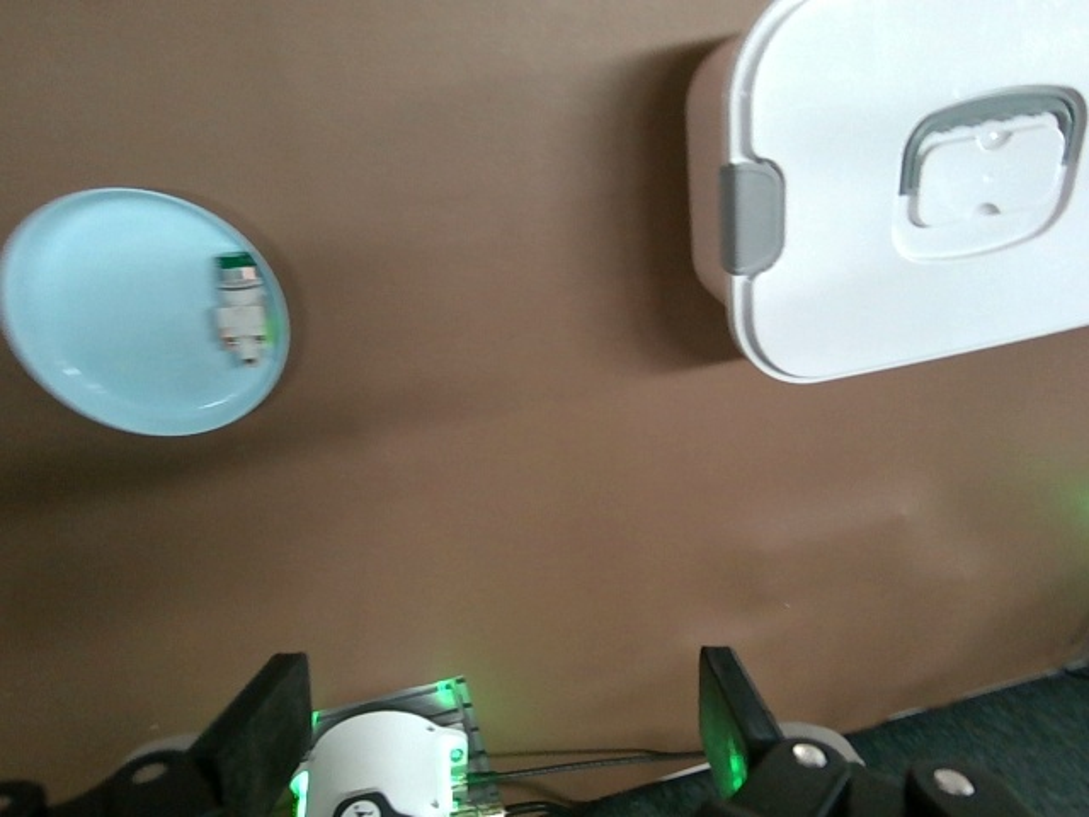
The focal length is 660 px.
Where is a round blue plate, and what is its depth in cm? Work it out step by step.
Location: (108, 271)
Endpoints: (144, 191), (144, 433)
Span in the image = 433 - 191 = 242 px
Real span: about 18.2 cm
Distance = focal length * real span / span in the image = 660 * 18.2 / 242 = 49.6 cm
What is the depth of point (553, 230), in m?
0.521
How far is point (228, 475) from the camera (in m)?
0.554
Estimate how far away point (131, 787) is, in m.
0.100
